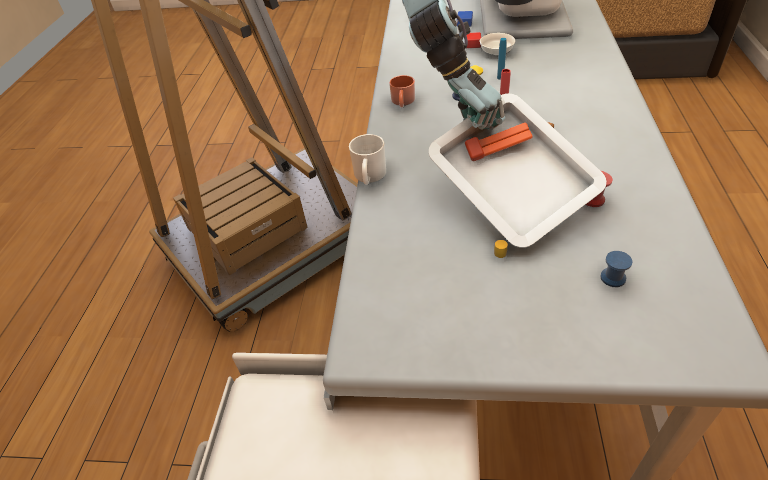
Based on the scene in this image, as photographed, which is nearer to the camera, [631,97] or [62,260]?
[631,97]

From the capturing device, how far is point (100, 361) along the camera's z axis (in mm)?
1887

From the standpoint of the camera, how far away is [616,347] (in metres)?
0.881

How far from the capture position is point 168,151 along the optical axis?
109.43 inches

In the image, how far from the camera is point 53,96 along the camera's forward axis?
331.6cm

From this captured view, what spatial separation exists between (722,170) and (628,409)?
4.253ft

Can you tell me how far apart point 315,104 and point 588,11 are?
1610 mm

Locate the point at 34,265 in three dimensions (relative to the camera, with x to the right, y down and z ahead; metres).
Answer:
(-1.473, 0.107, 2.262)

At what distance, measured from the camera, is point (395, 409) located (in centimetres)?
93.5

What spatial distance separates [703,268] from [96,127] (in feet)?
10.068

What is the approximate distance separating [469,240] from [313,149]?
2.772ft

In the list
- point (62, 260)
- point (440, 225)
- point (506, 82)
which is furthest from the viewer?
point (62, 260)

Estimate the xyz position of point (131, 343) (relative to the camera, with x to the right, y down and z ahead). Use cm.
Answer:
(-90.9, 37.2, 193.1)

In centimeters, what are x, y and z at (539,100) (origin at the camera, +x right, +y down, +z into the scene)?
(41.1, -36.8, 141.7)

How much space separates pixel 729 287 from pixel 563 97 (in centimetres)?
67.3

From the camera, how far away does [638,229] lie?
1062mm

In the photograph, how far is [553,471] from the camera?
149.4cm

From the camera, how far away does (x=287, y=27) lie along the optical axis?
373.9cm

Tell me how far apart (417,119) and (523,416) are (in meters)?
0.932

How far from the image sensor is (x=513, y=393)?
0.855m

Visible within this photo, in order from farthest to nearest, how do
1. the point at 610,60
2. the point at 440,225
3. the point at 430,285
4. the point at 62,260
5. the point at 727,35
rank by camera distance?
the point at 727,35, the point at 62,260, the point at 610,60, the point at 440,225, the point at 430,285

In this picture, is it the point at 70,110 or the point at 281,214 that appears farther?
the point at 70,110

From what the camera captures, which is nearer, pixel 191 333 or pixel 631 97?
pixel 631 97
